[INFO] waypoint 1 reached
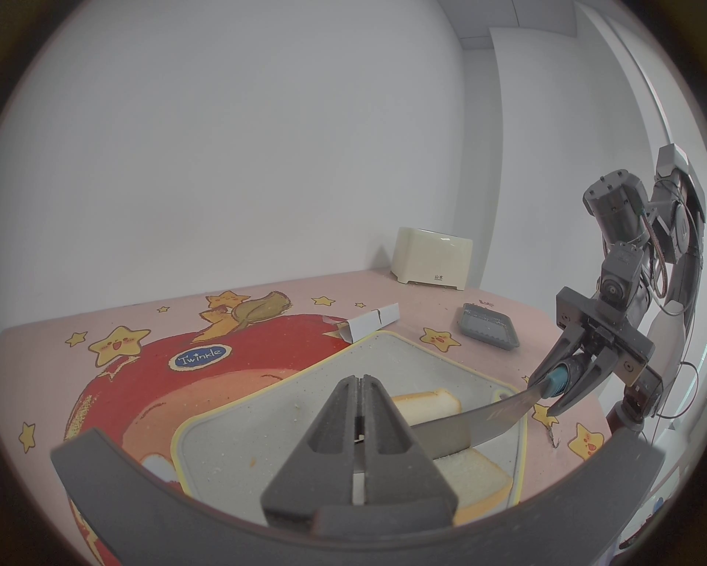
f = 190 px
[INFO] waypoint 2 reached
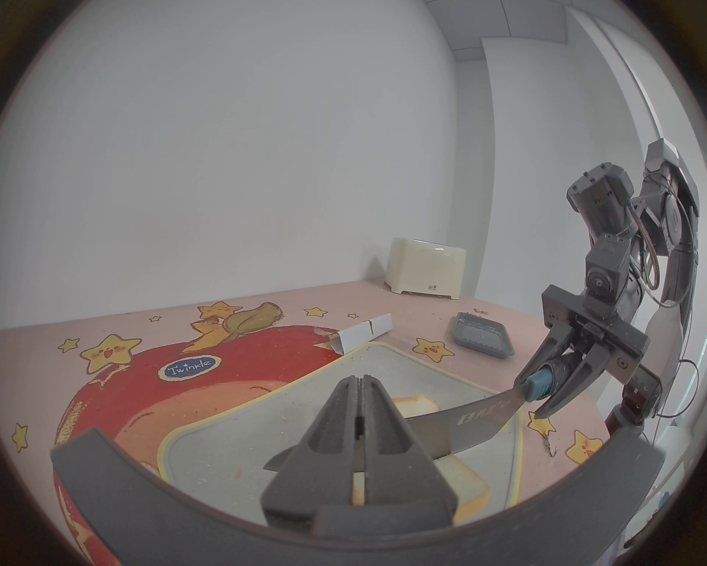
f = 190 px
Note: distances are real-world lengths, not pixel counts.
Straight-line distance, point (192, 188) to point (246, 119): 16.4 cm.
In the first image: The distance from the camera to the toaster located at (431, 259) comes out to 52.9 cm.
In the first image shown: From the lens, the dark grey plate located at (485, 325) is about 31.0 cm away.
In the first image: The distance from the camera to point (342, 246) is 53.1 cm.
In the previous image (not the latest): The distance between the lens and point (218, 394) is 12.2 cm.
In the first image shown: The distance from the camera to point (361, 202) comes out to 53.3 cm.
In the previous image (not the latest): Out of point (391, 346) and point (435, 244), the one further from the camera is point (435, 244).
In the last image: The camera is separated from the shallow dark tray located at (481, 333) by 31.7 cm.
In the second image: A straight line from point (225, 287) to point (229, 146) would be 25.9 cm long.
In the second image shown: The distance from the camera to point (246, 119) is 25.6 cm.
